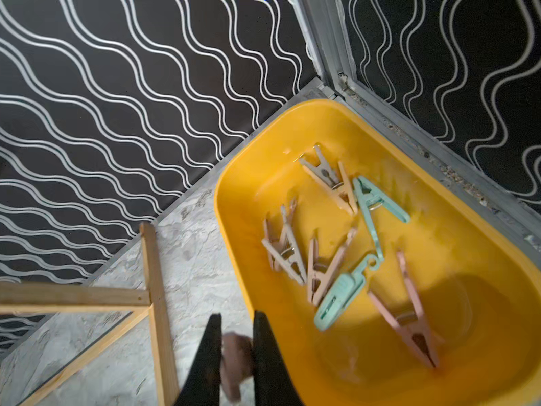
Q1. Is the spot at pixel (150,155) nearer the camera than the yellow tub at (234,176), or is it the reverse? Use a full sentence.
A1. Of the spot at pixel (150,155) and the yellow tub at (234,176), the lower depth value goes to the yellow tub at (234,176).

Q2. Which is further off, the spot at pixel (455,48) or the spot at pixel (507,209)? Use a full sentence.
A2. Between the spot at pixel (455,48) and the spot at pixel (507,209), the more distant from the lens is the spot at pixel (507,209).

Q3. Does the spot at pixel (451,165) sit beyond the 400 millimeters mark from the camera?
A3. no

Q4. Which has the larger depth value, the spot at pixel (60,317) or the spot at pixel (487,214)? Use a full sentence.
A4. Comparing the spot at pixel (487,214) and the spot at pixel (60,317), the more distant object is the spot at pixel (60,317).

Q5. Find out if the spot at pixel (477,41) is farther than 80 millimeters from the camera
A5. yes

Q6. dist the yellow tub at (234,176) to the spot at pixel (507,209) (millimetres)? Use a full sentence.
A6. From the yellow tub at (234,176) to the spot at pixel (507,209) it is 253 millimeters.

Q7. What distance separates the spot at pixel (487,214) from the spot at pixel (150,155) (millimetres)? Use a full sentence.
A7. From the spot at pixel (487,214) to the spot at pixel (150,155) it is 408 millimeters.

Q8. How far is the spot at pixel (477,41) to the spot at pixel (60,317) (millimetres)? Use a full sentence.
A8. The segment joining the spot at pixel (477,41) and the spot at pixel (60,317) has a length of 726 millimeters.

